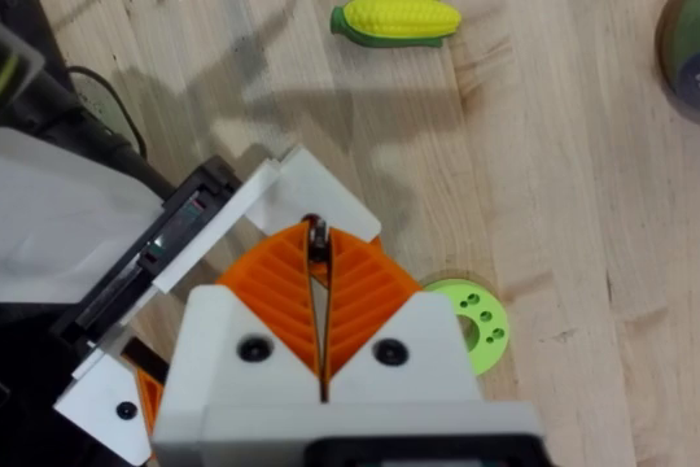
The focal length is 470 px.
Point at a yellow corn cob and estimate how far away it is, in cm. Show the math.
Position in the image: (393, 20)
Edge pixels: (331, 23), (459, 23)
Size in pixels = 459 - 331 = 128 px
Actual size ~ 9.1 cm
Depth = focal length * actual size / size in pixels = 470 * 9.1 / 128 = 33.4 cm
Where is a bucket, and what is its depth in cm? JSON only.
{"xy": [696, 52], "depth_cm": 32.1}
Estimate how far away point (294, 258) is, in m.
0.159
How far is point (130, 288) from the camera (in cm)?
20.8
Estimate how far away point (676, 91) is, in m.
0.356
